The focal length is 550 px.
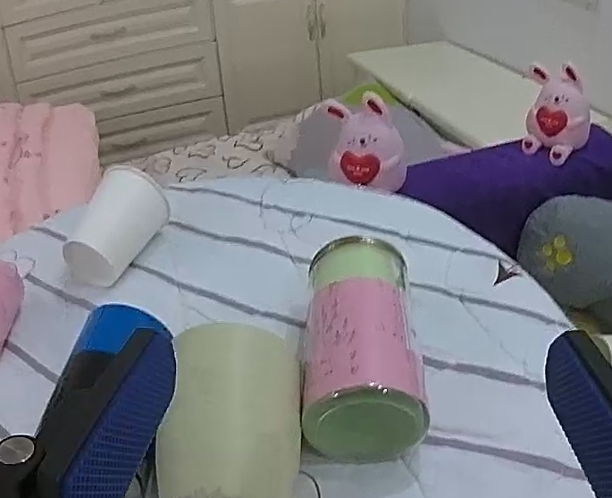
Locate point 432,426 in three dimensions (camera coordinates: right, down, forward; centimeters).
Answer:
(7.2, 10.5, 30.6)

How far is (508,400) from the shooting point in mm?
312

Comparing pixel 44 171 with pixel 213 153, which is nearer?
pixel 44 171

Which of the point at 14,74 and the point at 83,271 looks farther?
the point at 14,74

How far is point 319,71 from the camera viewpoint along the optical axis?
2128 mm

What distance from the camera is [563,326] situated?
360mm

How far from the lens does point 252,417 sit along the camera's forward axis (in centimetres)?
25.7

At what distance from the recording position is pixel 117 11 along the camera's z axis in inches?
69.82

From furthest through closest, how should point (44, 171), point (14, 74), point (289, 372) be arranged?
point (14, 74)
point (44, 171)
point (289, 372)

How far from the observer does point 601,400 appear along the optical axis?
8.7 cm

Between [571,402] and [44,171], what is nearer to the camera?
[571,402]

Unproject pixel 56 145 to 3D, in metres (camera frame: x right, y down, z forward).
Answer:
(-0.644, -0.249, 1.295)

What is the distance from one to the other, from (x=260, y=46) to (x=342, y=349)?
1915 mm

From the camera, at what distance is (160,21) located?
1.84m

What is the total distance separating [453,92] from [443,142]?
289 mm

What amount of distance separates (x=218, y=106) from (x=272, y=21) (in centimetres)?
38.8

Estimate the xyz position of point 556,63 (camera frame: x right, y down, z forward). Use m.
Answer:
(0.680, -0.501, 1.334)

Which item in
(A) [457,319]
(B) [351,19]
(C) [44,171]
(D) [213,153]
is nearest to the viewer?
(A) [457,319]

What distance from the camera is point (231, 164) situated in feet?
5.13

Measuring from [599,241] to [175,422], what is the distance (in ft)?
2.27

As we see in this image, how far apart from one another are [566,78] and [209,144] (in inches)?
45.24

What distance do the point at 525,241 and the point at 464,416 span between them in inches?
22.68

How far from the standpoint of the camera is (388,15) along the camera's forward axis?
6.816 ft
